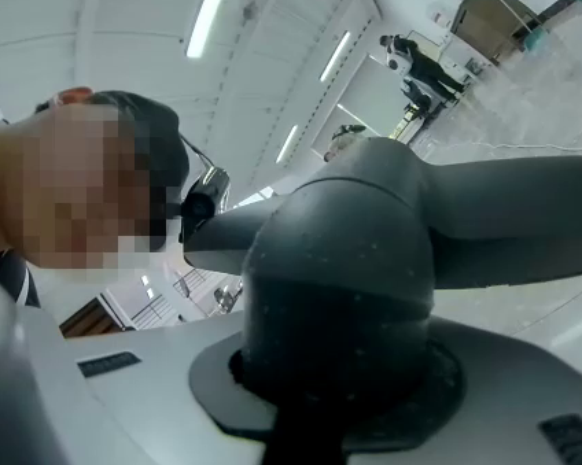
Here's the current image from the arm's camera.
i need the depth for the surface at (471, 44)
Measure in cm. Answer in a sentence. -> Measured from the camera, the surface at (471, 44) is 121 cm away.
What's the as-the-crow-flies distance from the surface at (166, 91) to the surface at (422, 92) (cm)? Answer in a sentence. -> Measured in 3D, the distance from the surface at (166, 91) to the surface at (422, 92) is 499 cm.
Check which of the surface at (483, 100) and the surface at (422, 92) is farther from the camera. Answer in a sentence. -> Of the surface at (483, 100) and the surface at (422, 92), the one sitting further away is the surface at (422, 92).
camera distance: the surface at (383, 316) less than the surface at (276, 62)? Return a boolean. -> True
